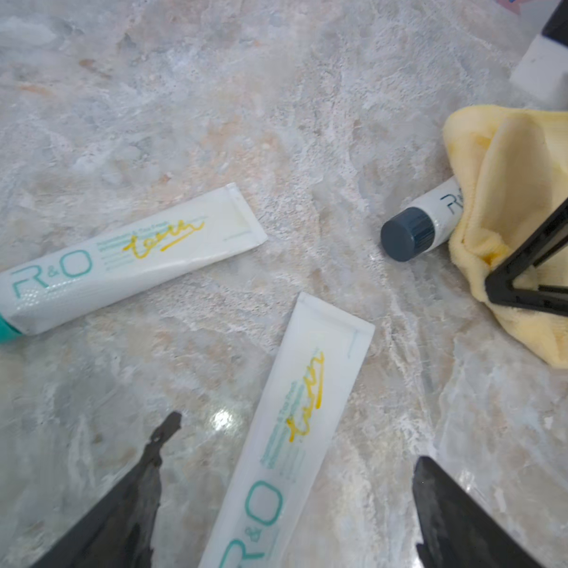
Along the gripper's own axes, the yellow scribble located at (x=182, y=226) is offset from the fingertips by 64 mm left, 32 mm up and 121 mm forward.
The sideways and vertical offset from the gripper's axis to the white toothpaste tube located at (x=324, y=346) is 20 mm right and 23 mm down.
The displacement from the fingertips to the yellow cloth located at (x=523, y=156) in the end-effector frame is 139 mm right, 66 mm up and 138 mm forward.
